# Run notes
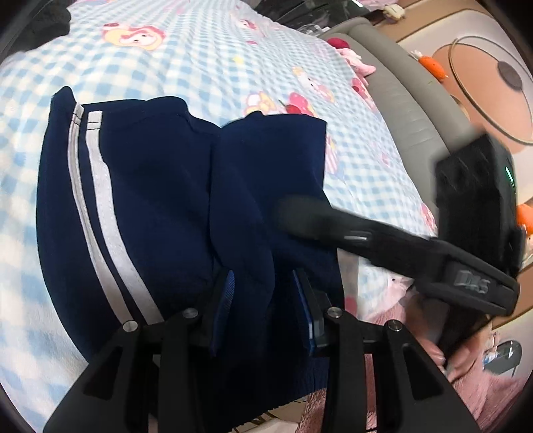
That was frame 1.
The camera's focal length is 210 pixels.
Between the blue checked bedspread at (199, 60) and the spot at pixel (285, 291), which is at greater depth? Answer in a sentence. My answer is the blue checked bedspread at (199, 60).
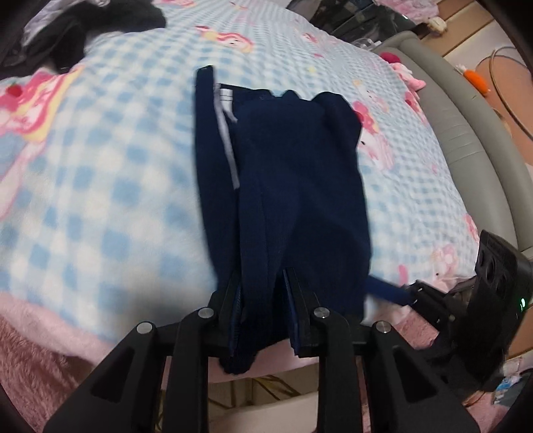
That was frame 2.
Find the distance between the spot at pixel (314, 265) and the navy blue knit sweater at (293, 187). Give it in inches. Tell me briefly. Around 2.3 in.
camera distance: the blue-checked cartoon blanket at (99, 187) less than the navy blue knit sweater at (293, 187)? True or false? true
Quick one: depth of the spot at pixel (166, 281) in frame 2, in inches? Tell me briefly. Looks like 3.6 in.
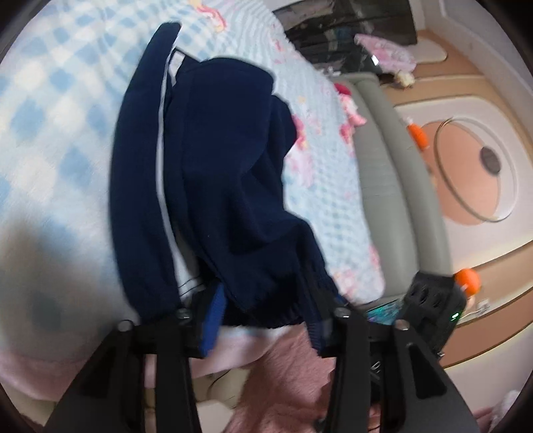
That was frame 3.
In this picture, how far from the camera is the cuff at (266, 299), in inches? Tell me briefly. Approximately 5.0 in.
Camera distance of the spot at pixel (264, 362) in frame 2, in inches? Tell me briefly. Roughly 5.2 in.
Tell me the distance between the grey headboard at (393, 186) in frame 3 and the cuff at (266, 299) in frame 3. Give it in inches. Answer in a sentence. That's roughly 40.6 in.
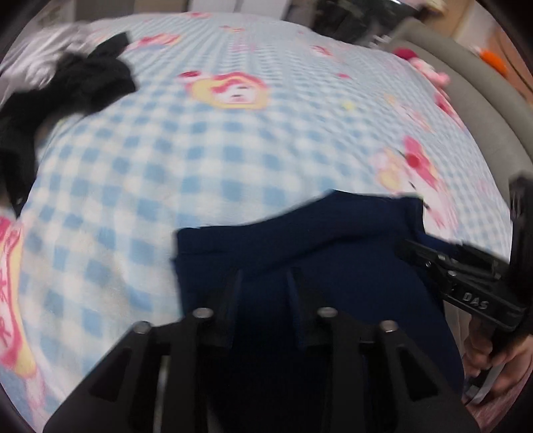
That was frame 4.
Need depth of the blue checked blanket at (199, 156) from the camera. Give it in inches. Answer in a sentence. It's roughly 5.6 in from the lens.
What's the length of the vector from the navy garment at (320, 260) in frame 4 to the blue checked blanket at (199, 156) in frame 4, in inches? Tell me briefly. Estimated: 4.5 in.
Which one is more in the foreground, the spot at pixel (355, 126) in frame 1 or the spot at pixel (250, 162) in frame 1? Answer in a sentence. I'd say the spot at pixel (250, 162) in frame 1.
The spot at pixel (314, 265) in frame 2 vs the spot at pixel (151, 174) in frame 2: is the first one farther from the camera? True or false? true
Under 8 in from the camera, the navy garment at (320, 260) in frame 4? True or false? true
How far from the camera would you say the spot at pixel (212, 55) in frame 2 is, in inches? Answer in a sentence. The camera is 7.6 in from the spot at pixel (212, 55) in frame 2.
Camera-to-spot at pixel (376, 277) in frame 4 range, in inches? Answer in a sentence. It's roughly 5.2 in from the lens.
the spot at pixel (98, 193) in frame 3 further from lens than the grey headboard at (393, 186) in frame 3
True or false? false
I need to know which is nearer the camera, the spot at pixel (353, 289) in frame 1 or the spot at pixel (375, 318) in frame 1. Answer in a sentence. The spot at pixel (353, 289) in frame 1 is the nearer one.
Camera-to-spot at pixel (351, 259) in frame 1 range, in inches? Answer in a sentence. I'd say 9.2 in.
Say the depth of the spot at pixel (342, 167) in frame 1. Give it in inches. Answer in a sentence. It's roughly 13.5 in from the lens.
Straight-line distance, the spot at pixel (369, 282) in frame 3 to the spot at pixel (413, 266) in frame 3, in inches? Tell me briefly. 18.2 in or so.
